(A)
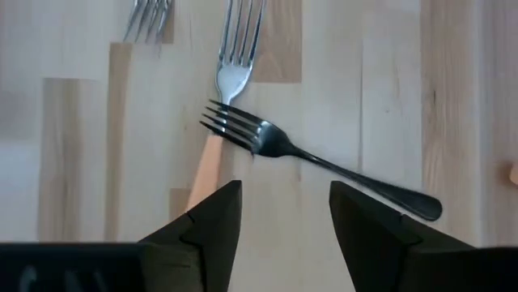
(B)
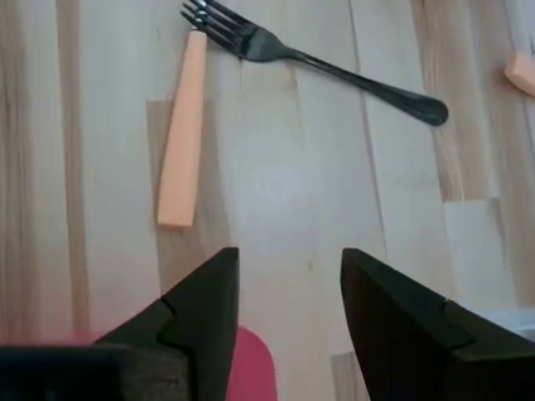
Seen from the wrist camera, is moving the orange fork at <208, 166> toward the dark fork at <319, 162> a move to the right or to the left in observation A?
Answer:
right
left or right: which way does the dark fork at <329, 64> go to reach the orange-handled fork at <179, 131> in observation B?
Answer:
left
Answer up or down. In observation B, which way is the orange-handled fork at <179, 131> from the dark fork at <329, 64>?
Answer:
down
